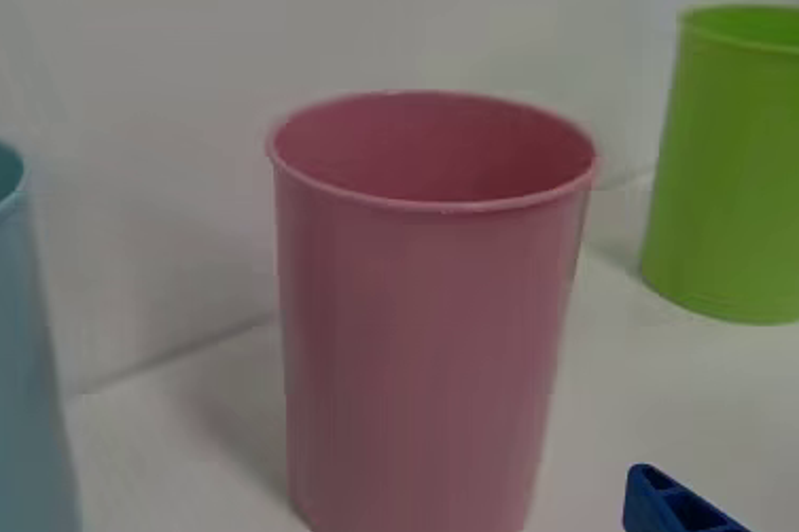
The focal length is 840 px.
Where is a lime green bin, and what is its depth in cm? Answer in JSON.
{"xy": [742, 181], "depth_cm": 62.2}
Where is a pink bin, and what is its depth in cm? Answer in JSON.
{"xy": [424, 285], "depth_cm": 36.8}
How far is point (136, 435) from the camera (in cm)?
55.7
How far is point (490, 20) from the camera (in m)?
0.686
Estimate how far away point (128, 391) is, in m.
0.600
